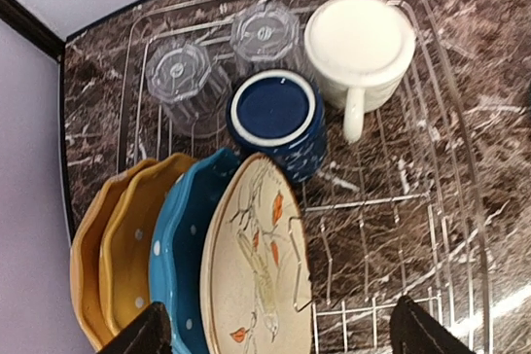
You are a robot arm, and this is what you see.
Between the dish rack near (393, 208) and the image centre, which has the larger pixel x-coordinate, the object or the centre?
the object
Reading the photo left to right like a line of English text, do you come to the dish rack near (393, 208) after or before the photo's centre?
after
